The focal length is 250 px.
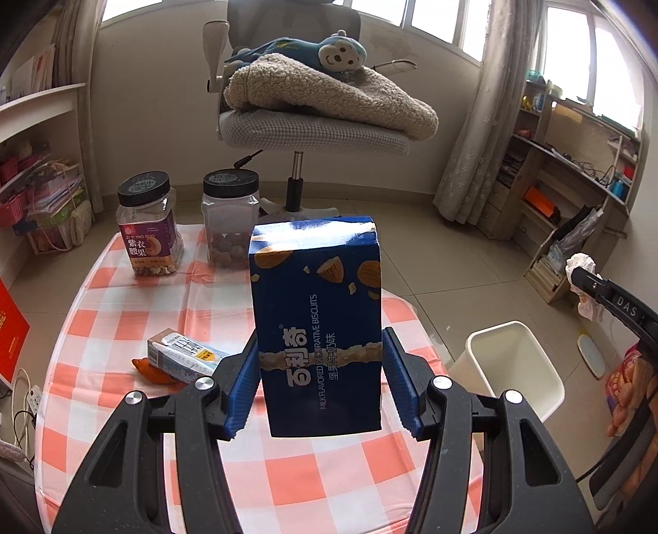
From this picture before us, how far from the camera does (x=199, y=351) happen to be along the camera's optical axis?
0.270m

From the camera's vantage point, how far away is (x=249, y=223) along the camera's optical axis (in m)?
0.397

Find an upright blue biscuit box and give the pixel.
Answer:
(319,312)

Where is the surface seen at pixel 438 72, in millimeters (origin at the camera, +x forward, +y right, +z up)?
(991, 654, 1141)

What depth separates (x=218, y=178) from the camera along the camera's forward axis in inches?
14.59

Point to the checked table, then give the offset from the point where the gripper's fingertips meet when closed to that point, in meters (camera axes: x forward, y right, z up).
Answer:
(123, 288), offset (0.222, -0.360, 0.006)

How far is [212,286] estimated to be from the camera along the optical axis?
0.396 metres

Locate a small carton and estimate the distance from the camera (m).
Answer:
[183, 355], 0.242 m

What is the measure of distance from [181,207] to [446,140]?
1588 mm

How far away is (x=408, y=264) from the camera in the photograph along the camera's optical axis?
1019 millimetres

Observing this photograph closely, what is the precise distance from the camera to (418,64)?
0.955 metres

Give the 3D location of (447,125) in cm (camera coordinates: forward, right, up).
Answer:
(123.1, 76.1, 90.6)

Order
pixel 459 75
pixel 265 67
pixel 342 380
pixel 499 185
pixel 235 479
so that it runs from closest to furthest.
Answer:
pixel 342 380, pixel 235 479, pixel 265 67, pixel 459 75, pixel 499 185

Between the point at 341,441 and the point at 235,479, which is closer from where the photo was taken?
the point at 235,479

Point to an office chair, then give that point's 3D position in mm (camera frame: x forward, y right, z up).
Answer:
(313,127), at (439, -21, 283)

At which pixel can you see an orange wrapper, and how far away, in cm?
(150, 368), 24.5 cm

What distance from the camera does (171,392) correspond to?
248 mm

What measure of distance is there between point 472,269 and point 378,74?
96.5 centimetres

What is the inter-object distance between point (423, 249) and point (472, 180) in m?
0.565

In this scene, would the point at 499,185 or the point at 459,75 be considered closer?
the point at 459,75

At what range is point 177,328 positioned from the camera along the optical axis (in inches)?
12.77

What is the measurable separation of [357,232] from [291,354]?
2.33 inches
